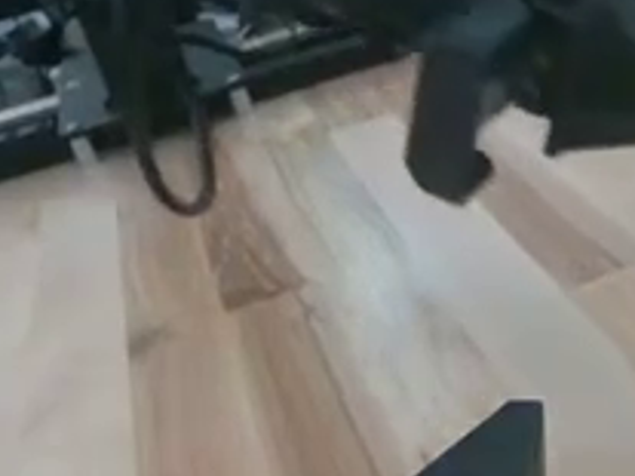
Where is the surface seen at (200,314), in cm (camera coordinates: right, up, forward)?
(-5.0, -3.6, 48.2)

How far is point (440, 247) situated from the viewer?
469 millimetres

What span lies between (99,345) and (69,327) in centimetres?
3.1

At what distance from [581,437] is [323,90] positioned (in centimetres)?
44.9

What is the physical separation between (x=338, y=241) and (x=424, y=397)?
5.98 inches

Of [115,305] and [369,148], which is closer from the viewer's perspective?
[115,305]

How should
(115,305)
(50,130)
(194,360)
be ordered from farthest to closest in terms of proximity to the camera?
(50,130)
(115,305)
(194,360)

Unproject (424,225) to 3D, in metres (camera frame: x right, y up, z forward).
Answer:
(0.054, 0.006, 0.493)

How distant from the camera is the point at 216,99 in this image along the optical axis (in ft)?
2.397

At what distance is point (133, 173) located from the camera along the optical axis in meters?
0.680

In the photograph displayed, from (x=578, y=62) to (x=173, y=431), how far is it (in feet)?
0.696

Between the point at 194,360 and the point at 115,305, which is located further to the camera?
the point at 115,305

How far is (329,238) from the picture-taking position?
20.25 inches

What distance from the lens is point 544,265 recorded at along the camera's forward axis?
0.425m

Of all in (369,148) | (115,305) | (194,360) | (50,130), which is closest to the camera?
(194,360)

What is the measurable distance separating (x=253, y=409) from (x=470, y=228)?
14.2 cm

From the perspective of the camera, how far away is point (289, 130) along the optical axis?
0.672 m

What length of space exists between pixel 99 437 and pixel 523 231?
199mm

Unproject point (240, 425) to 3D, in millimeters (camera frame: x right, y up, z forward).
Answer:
(-27, -71, 392)

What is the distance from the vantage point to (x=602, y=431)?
12.56 inches

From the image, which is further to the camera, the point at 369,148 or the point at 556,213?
the point at 369,148

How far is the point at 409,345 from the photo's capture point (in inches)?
15.83

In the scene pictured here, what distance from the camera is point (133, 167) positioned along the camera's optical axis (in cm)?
69.2
